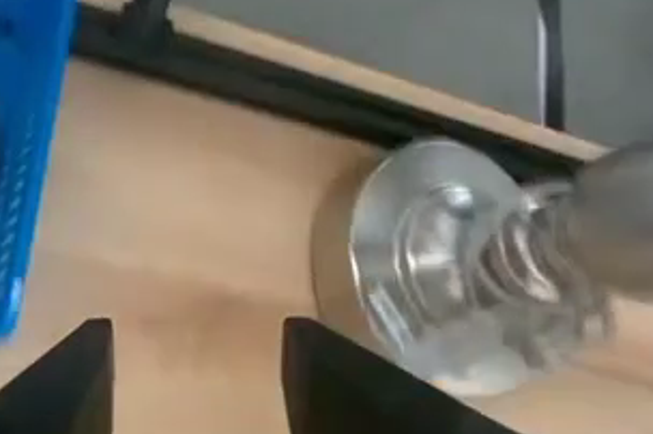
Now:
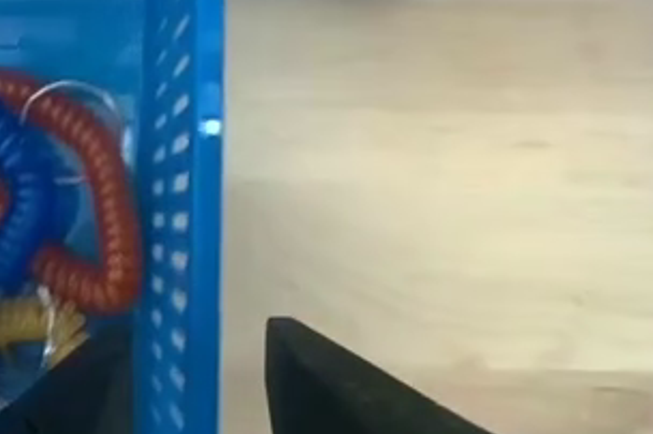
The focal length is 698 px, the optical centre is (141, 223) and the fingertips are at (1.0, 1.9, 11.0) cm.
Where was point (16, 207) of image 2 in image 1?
out of view
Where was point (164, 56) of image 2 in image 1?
[24, 84]
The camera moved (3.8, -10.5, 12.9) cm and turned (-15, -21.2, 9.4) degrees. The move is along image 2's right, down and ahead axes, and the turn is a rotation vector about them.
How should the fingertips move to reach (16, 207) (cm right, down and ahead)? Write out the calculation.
Same point in image 1: out of view, so can't triangulate
Depth ≈ 15.6 cm
Right of the camera = (x - centre x) * depth / focal length = (16 - 141) * 15.6 / 698 = -2.8 cm
Down from the camera = (y - centre y) * depth / focal length = (207 - 223) * 15.6 / 698 = -0.4 cm
Offset = (right, down, depth) - fingertips = (-2.8, -0.4, 15.6) - (1.0, 1.9, 11.0) = (-3.8, -2.3, 4.6) cm
Would the fingertips close on that exact spot? no
